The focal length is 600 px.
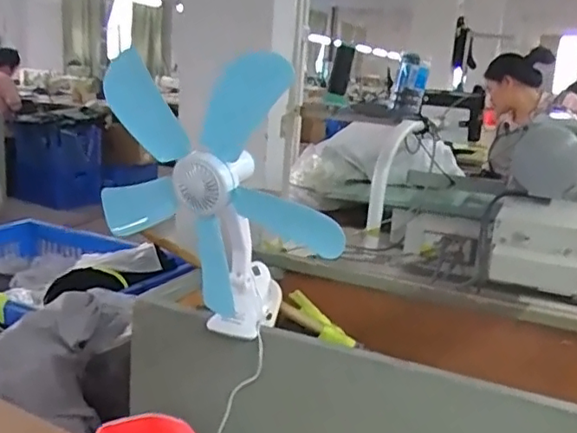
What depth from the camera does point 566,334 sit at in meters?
1.09

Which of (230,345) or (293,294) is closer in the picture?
(230,345)

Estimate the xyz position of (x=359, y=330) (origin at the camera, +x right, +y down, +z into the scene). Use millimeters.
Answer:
(143, 227, 1200)

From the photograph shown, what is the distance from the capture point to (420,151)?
169.4 cm

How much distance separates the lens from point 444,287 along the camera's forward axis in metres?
1.15

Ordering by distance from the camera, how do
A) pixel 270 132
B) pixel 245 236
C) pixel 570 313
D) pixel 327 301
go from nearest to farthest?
1. pixel 245 236
2. pixel 570 313
3. pixel 327 301
4. pixel 270 132

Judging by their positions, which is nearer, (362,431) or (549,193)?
(362,431)

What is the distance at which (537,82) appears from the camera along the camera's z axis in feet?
7.57

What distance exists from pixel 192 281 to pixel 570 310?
0.70 m

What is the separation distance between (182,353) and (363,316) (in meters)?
0.40

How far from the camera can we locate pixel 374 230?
1.41 m

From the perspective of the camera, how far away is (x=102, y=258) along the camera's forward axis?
1.66 m

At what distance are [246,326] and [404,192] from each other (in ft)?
3.09

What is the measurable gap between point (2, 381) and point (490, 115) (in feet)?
6.30

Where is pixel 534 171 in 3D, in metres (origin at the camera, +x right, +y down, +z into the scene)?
(0.457, -0.083, 1.116)

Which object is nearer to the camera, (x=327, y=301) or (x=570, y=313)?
(x=570, y=313)

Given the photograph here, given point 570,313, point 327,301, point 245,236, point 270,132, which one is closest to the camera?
point 245,236

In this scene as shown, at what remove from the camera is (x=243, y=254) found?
35.32 inches

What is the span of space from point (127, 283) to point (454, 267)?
874 millimetres

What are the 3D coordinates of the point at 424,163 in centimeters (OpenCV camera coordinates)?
(38.9, -15.3, 172.7)

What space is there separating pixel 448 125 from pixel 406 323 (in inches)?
28.78

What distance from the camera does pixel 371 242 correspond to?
1394mm

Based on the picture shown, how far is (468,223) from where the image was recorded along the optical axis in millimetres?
1265
